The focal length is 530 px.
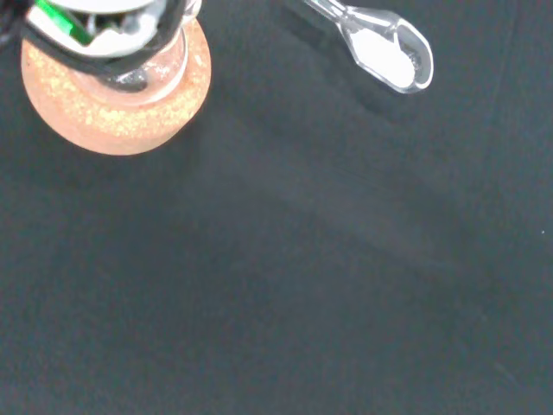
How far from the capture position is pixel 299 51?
308 millimetres

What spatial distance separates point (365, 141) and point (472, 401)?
6.86 inches

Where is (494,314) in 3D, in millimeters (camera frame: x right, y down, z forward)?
(142, 70, 350)

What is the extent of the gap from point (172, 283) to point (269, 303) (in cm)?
5.3

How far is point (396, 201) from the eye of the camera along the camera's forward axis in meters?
0.325

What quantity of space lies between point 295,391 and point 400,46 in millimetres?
213

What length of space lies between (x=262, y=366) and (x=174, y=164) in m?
0.111

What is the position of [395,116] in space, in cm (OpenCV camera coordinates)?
(7.4, -5.8, 33.6)

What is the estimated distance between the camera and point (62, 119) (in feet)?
0.716

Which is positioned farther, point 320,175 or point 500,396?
point 500,396

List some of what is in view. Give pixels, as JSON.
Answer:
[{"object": "cork ring", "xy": [116, 109]}]

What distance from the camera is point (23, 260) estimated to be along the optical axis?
22.5cm

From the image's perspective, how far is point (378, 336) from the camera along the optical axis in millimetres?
304

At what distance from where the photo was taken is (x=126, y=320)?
0.241 meters

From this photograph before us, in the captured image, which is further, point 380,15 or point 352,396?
point 380,15

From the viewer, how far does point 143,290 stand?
0.808 ft

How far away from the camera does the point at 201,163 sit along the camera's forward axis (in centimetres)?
26.9

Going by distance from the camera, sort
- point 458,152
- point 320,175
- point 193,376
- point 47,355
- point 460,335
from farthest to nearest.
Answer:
point 458,152 → point 460,335 → point 320,175 → point 193,376 → point 47,355
